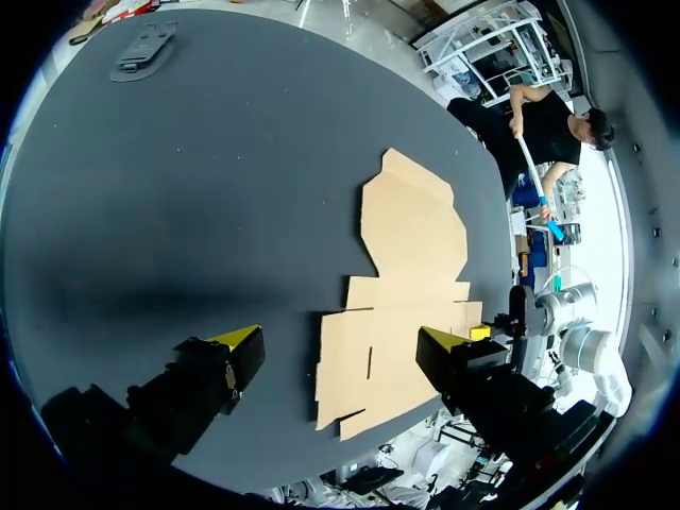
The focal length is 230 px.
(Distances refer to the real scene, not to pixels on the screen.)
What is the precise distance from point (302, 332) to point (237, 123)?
0.221 m

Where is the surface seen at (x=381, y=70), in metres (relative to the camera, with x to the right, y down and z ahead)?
(0.077, -0.343, 0.324)

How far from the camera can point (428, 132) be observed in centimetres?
37.0

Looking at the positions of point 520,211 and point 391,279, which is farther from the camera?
point 520,211

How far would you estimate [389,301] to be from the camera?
270mm

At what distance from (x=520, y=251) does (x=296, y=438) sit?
14.323 feet

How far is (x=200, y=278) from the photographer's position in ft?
0.528

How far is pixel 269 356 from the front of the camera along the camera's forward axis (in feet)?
0.610

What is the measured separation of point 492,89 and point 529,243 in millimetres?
2806

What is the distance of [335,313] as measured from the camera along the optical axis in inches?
8.89

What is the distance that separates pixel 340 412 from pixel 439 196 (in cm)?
36.1

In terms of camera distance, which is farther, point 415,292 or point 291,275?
point 415,292

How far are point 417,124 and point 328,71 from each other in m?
0.188

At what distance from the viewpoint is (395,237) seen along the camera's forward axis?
0.284 m

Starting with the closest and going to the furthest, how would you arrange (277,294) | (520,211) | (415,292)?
(277,294) → (415,292) → (520,211)

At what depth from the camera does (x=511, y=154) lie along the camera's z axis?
2.781 feet

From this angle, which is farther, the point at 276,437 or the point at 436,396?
the point at 436,396

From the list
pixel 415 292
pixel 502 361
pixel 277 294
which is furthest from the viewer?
pixel 415 292

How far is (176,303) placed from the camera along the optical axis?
147 mm

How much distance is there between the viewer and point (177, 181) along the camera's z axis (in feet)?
0.502

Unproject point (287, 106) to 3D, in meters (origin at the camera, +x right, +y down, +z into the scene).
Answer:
(-0.063, -0.165, 0.216)

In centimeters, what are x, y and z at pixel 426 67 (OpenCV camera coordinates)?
(105.3, -226.9, 195.7)

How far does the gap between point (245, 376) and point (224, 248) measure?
0.410 ft
